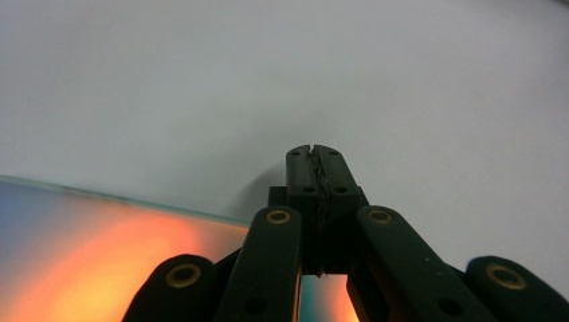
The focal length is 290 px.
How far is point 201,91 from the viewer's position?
0.442 ft

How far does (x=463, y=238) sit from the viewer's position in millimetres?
111

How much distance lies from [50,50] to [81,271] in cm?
11.1

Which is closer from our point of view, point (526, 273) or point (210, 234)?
point (526, 273)

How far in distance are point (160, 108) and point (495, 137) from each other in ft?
0.51

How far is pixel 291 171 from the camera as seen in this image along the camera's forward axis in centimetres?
8.8

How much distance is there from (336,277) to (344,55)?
4.51 inches

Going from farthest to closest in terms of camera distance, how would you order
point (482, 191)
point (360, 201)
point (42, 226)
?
point (482, 191) → point (42, 226) → point (360, 201)

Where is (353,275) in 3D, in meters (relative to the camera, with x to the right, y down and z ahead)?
(0.018, 0.030, 0.075)

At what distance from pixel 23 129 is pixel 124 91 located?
0.04 meters

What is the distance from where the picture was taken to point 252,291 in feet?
0.16

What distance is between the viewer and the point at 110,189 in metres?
0.11

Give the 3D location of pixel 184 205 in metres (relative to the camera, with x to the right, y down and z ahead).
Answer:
(-0.037, 0.017, 0.108)

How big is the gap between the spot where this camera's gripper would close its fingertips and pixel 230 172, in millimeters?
32

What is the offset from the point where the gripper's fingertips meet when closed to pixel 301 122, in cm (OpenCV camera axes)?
(-0.3, -2.4, 1.9)

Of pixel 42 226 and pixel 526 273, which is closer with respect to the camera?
pixel 526 273

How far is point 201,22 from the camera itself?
6.24 inches

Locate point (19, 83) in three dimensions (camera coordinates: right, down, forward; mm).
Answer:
(-117, -34, 128)

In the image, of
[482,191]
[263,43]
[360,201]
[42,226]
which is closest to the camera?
[360,201]

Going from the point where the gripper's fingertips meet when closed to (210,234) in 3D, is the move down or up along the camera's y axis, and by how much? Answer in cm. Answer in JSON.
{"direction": "down", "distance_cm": 2.0}

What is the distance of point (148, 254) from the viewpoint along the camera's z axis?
3.88 inches

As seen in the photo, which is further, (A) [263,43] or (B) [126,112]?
(A) [263,43]

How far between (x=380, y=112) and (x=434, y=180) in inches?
1.55

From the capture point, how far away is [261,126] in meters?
0.13

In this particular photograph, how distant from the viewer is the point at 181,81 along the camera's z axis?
137mm

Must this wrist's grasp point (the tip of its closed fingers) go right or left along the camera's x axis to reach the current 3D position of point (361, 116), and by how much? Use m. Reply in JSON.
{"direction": "right", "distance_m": 0.026}

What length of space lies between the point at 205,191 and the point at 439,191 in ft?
0.31
